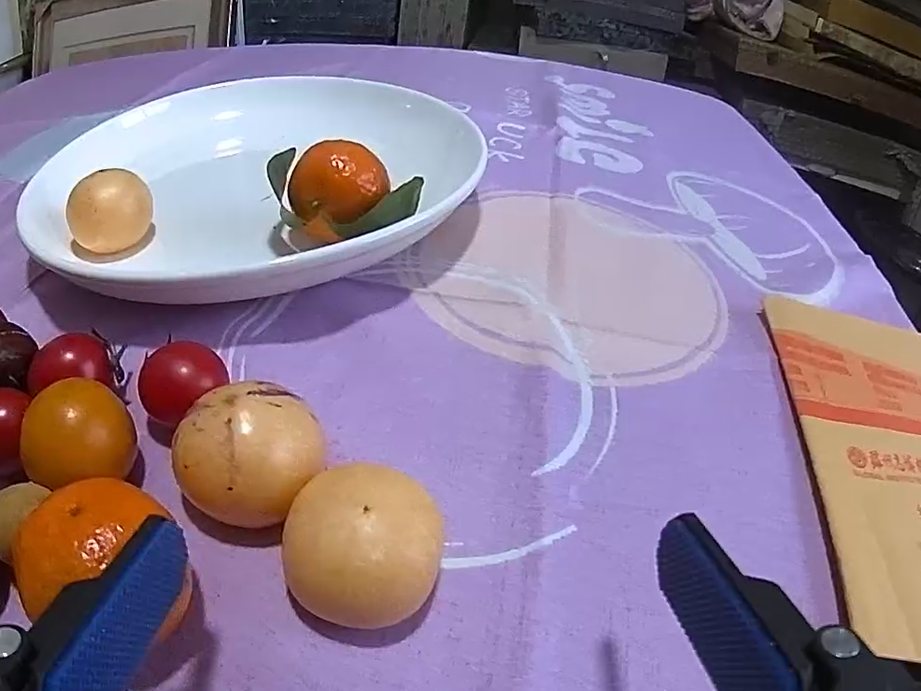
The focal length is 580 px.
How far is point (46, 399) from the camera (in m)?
0.151
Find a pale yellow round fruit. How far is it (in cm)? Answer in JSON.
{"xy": [363, 531], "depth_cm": 13.3}
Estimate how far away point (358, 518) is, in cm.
13.5
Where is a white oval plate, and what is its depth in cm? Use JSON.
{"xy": [203, 144], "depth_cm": 35.2}
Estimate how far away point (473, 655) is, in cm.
13.8
